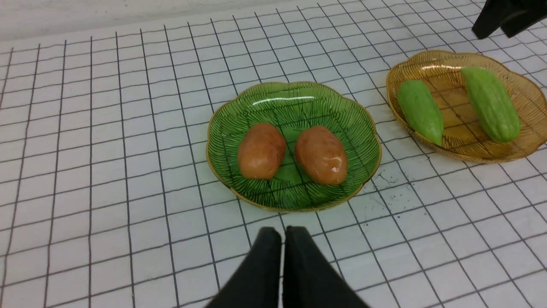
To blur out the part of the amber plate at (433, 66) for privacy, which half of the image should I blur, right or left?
Right
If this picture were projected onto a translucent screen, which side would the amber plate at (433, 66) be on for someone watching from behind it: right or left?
Left
